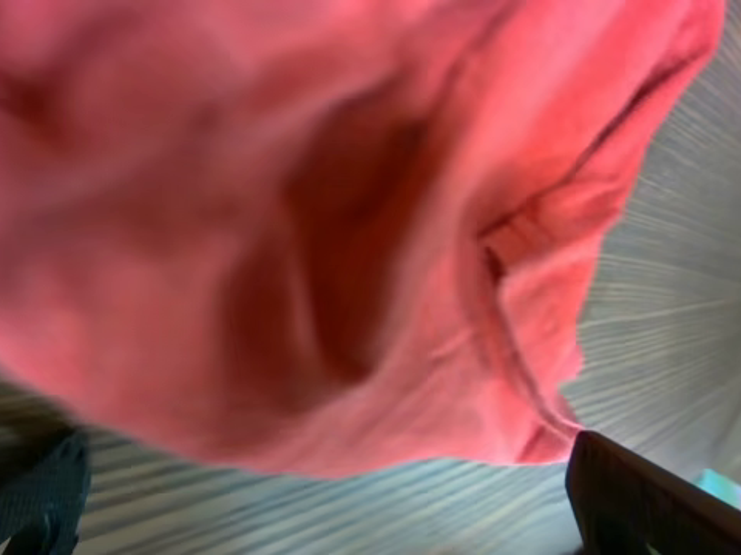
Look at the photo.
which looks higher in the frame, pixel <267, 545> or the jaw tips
the jaw tips
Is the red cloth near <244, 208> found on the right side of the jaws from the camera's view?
no
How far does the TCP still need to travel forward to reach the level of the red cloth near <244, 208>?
approximately 2.3 centimetres
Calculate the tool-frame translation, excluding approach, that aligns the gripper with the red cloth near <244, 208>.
left by 1.6 centimetres, up by 4.1 centimetres
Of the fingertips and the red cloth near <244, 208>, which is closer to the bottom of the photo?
the fingertips
